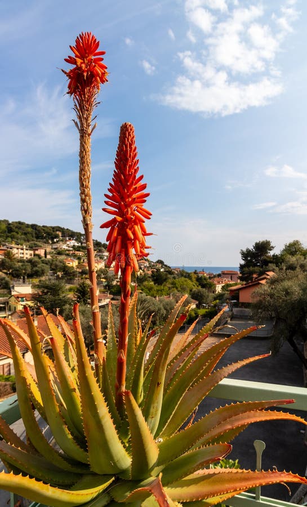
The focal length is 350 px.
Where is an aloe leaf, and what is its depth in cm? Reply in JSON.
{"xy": [96, 416], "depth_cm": 70.8}
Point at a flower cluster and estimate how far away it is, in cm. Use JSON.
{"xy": [126, 206], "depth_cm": 74.0}
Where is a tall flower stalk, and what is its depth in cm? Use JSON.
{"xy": [84, 111], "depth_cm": 77.6}
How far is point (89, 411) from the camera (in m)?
0.708
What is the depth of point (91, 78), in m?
0.789
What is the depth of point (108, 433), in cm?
71.2
